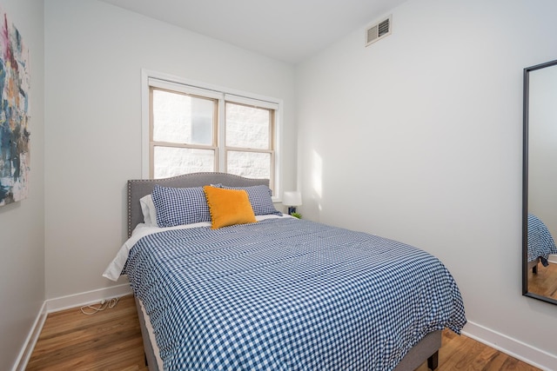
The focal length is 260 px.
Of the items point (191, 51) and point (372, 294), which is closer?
point (372, 294)

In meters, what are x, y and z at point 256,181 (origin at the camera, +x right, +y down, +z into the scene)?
(-0.28, -0.05, 3.20)

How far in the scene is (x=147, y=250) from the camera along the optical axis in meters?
1.59

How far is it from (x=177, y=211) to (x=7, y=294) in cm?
110

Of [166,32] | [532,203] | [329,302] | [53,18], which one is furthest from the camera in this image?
[166,32]

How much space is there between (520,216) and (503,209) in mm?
99

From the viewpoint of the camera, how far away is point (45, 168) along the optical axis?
2.14m

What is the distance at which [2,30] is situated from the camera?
1204 mm

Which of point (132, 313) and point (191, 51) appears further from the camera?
point (191, 51)

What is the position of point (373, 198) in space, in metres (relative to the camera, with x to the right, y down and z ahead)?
(0.98, 0.13, 2.64)

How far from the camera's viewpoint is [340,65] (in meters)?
2.98

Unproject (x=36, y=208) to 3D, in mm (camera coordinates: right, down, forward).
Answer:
(-1792, 168, 1902)

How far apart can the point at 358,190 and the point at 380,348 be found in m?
1.89

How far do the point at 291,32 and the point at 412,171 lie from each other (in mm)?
1955

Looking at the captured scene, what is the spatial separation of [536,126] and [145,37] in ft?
10.7

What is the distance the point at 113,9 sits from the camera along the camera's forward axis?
2389mm

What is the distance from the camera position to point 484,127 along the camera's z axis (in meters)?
1.85

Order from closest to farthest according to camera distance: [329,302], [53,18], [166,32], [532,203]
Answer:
1. [329,302]
2. [532,203]
3. [53,18]
4. [166,32]

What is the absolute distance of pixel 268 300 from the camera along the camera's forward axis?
0.90 metres

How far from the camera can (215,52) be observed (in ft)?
9.74

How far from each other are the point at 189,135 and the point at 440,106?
2.49 m

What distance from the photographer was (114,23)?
7.84 feet

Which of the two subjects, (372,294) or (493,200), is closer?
(372,294)
